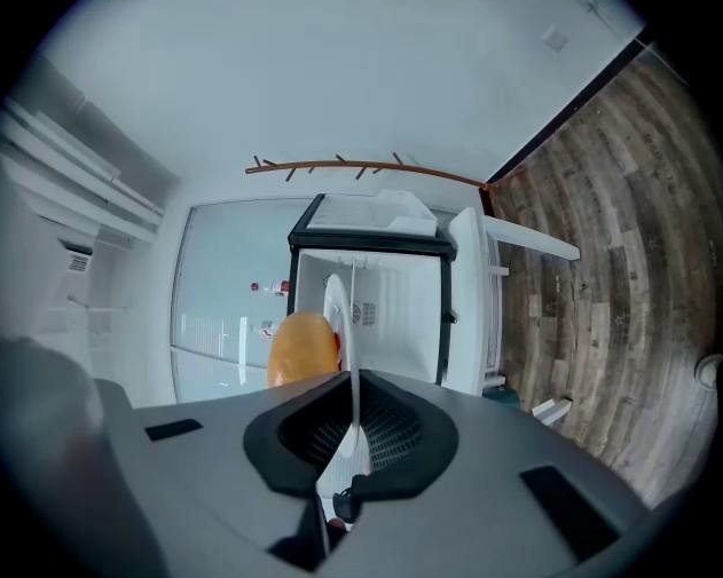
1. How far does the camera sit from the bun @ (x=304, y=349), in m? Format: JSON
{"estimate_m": 0.124}
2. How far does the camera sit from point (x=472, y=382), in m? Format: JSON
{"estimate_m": 0.373}
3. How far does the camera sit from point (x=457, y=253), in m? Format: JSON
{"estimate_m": 0.470}
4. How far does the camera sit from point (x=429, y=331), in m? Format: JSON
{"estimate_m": 0.517}
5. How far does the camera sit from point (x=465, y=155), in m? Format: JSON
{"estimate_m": 0.820}
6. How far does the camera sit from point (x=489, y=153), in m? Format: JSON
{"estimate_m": 0.757}
